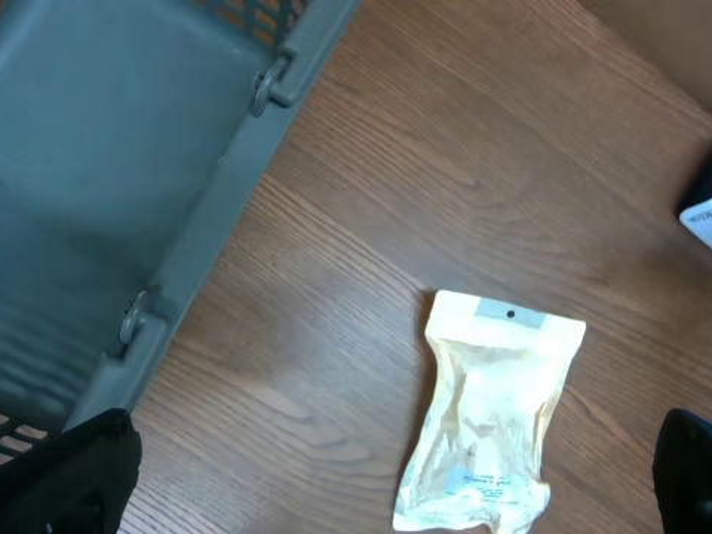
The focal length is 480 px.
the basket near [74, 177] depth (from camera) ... 40 centimetres.
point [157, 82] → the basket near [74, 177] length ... 11 centimetres.
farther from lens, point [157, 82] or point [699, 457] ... Point [157, 82].
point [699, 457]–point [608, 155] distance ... 52 centimetres.
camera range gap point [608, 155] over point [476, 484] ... 9 centimetres.
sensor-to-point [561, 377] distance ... 47 centimetres.
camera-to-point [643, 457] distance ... 50 centimetres.
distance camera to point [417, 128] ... 49 centimetres.
